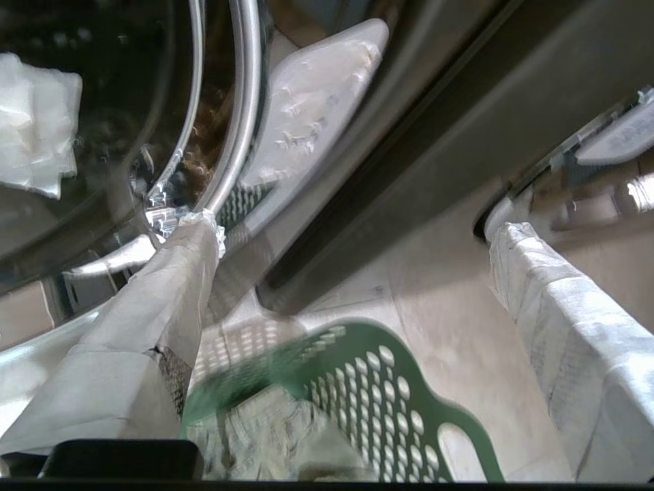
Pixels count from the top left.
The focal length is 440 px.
1. i need the depth for pixel (494,140)
I need it in centimeters.
30.7 centimeters
2. Find the real distance, not the image one, between pixel (308,464) and pixel (494,140). I need it in centimeters.
50.5 centimeters
3. Checking: how far is pixel (333,306) from my camera right now (centimeters)?
77.9 centimeters
4. Between pixel (510,126) and pixel (588,265), which is nearer the lens?
Pixel (510,126)
5. Depth of pixel (308,464) from the viewer (centimeters)?
61.0 centimeters
6. Which one is closer up, pixel (449,382) or pixel (327,412)?
Pixel (327,412)
